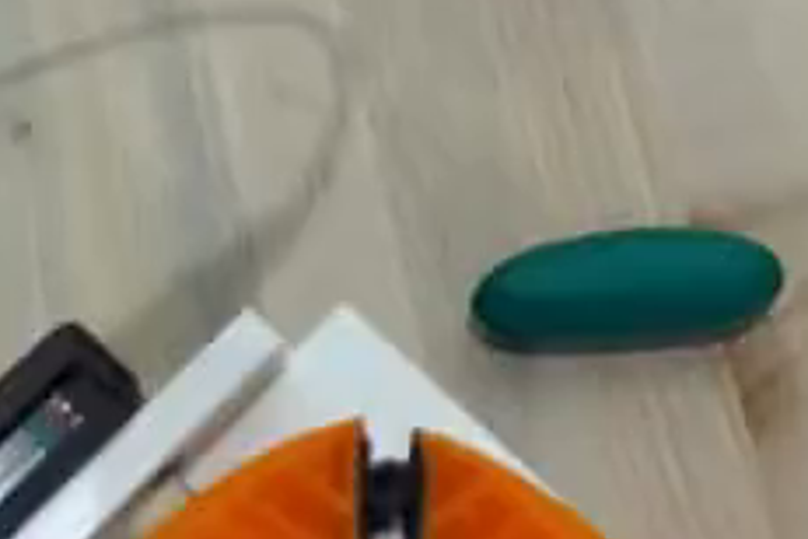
How wide does the dark green vegetable located at (652, 285) measure, in millimeters? Use a full sentence.
Side to side, the width of the dark green vegetable located at (652, 285) is about 35 millimeters.
